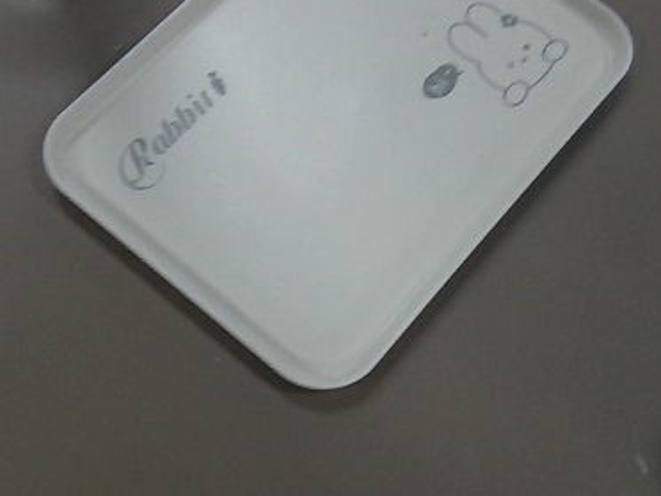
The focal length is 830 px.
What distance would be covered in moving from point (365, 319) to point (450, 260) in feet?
0.191

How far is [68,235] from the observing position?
0.446m

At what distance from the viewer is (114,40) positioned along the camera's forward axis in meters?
0.493

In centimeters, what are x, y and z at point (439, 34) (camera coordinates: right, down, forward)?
(6.5, -12.8, 51.6)

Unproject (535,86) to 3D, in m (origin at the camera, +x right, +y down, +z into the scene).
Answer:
(0.121, -0.095, 0.508)

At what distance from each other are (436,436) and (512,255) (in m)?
0.113

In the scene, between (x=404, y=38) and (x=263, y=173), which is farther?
(x=404, y=38)

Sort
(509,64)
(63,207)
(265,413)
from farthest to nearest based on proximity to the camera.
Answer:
(509,64), (63,207), (265,413)

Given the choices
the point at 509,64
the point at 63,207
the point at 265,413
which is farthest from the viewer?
the point at 509,64

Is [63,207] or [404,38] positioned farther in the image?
[404,38]

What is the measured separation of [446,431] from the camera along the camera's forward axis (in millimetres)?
427

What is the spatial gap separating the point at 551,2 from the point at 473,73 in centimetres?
7.4

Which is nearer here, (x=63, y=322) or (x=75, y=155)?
(x=63, y=322)

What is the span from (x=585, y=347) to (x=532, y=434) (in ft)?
0.191

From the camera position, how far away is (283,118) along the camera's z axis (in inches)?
19.05

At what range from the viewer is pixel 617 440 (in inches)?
17.09

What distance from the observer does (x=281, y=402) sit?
42.3 centimetres

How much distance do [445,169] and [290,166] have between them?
88 millimetres

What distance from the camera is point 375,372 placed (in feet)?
1.426

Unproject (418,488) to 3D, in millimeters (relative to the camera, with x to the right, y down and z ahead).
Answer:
(45, 122, 414)

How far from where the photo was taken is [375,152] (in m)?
0.482

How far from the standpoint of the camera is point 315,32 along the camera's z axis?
50.7cm

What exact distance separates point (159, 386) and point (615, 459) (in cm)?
24.0
